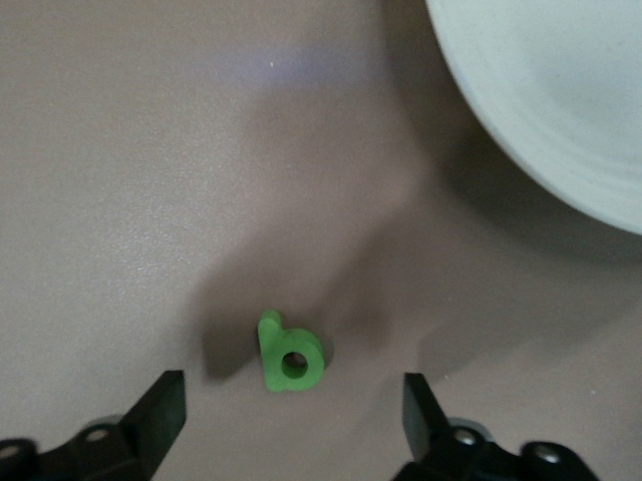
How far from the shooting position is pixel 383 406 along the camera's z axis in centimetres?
16.3

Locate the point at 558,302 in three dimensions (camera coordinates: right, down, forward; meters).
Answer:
(0.092, 0.023, 0.150)

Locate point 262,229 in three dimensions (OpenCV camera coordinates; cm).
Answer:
(-2.3, -0.5, 14.6)

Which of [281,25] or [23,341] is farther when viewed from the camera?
[23,341]

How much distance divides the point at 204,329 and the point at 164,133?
0.252 ft

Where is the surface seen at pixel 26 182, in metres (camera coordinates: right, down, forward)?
(-0.111, -0.022, 0.144)

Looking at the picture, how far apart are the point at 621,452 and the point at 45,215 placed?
0.841 feet

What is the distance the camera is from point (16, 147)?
0.14m

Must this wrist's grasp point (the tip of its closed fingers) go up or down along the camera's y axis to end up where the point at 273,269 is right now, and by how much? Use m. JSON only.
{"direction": "up", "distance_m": 0.049}

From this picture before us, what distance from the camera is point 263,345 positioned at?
15.3 centimetres

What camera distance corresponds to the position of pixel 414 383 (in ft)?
0.45

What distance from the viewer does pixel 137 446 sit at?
0.11 m

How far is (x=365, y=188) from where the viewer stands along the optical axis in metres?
0.14

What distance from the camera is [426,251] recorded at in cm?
14.6

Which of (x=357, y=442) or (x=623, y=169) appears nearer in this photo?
(x=623, y=169)

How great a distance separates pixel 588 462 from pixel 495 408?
51mm

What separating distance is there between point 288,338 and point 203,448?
0.07m

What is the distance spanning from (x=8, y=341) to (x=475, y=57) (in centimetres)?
20.5

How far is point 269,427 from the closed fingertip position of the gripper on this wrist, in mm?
24

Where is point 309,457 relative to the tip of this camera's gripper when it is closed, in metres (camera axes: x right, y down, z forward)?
(0.005, 0.036, 0.007)

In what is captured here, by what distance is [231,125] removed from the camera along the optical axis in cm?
13.7

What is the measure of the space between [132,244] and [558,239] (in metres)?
0.16

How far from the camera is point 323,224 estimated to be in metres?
0.14

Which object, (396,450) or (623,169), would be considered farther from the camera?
(396,450)

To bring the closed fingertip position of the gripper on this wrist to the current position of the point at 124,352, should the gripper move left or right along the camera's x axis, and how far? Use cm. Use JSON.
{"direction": "left", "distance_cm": 7.2}
